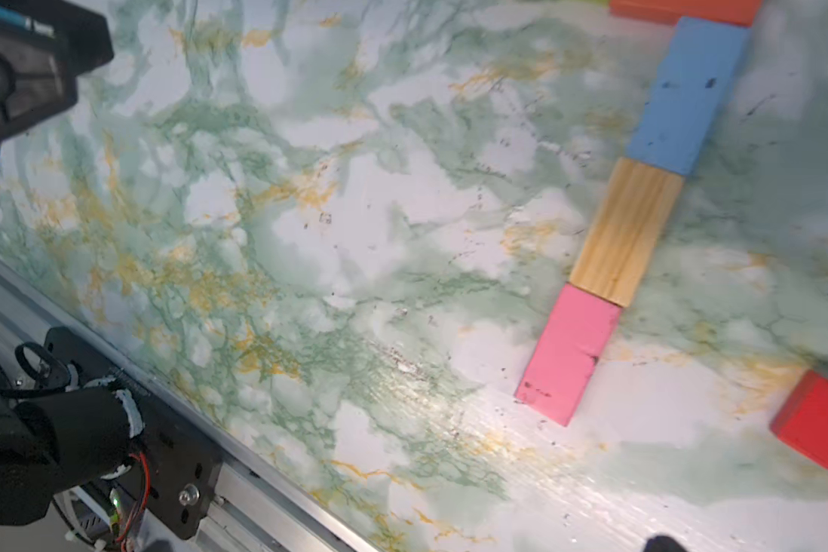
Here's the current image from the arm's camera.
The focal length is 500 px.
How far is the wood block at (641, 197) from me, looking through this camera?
The wood block at (641, 197) sits about 231 millimeters away.
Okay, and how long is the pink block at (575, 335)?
close to 59 millimeters
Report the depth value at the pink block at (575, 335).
It's 243 millimeters away.
